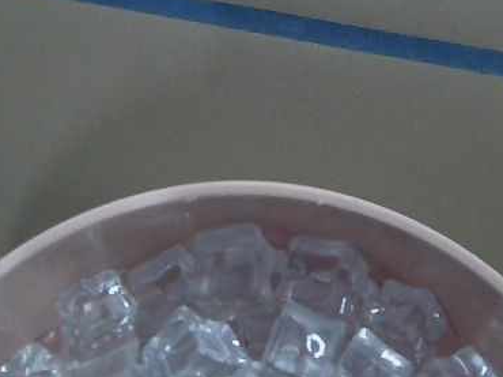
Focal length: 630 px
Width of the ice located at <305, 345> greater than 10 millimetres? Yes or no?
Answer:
yes
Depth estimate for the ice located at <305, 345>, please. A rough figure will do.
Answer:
around 194 millimetres
